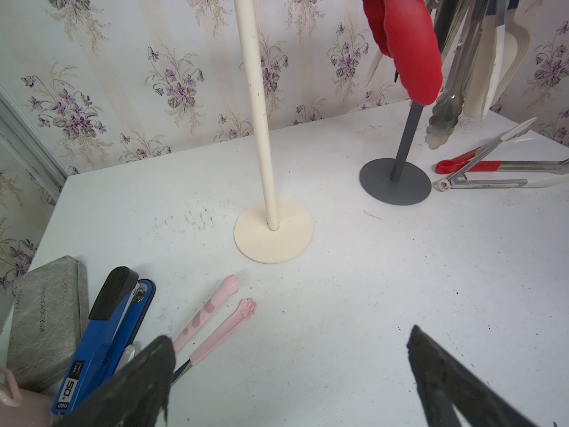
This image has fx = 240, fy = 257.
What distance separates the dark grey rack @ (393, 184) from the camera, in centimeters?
Roughly 47.5 cm
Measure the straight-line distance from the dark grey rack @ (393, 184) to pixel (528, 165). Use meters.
Roughly 0.283 m
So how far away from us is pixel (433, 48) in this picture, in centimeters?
Roughly 15.8 cm
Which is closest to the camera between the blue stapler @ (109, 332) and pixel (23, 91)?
The blue stapler @ (109, 332)
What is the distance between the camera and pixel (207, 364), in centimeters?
Roughly 29.5 cm
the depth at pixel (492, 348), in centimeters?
Roughly 28.4 cm
